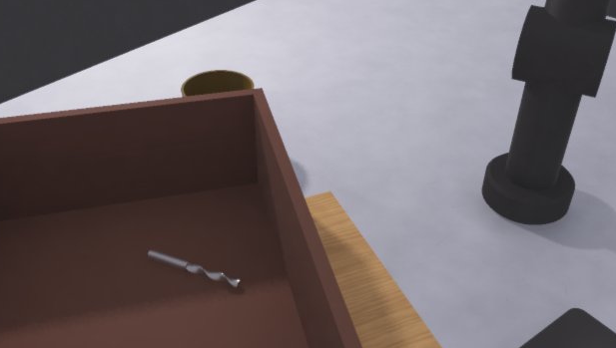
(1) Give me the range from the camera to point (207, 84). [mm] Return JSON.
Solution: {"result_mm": 798}
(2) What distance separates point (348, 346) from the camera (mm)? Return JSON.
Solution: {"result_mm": 424}
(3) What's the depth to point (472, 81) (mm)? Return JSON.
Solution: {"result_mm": 950}
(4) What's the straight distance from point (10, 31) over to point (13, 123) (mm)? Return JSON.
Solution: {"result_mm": 2039}
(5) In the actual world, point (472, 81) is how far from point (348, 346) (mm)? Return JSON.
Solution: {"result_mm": 619}
